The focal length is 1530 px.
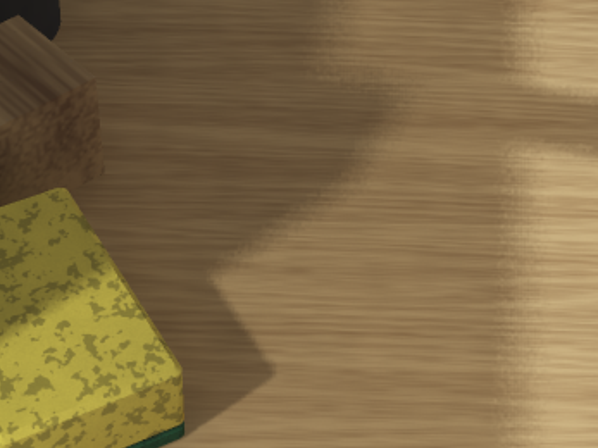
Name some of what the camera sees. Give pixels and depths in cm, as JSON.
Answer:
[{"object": "sponge", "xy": [40, 345], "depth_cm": 45.3}, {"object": "cube", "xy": [7, 116], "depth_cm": 50.8}]

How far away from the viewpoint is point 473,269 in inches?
20.67

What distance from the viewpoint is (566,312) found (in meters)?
0.512

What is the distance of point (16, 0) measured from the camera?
577 mm

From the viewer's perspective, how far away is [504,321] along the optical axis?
50.9cm

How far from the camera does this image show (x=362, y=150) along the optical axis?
56.6cm
